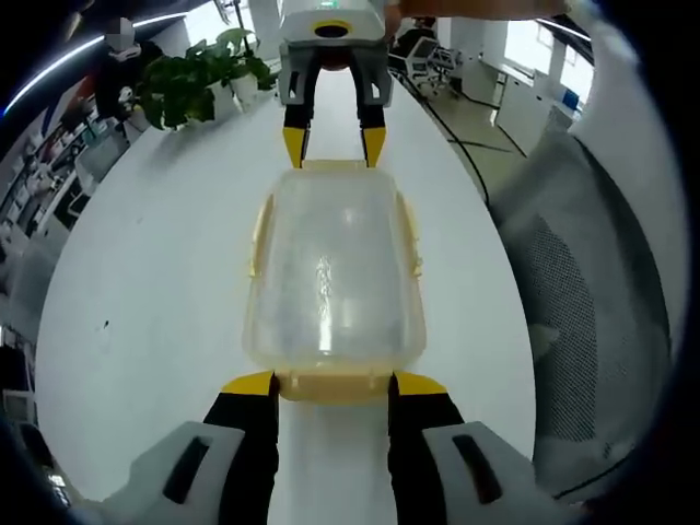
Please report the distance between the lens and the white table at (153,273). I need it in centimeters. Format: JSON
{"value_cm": 26.2}
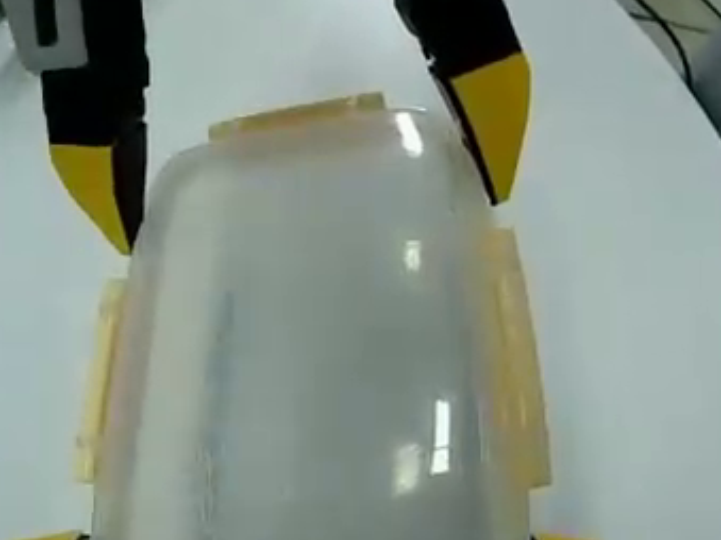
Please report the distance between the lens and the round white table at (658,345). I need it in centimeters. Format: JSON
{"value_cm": 15.6}
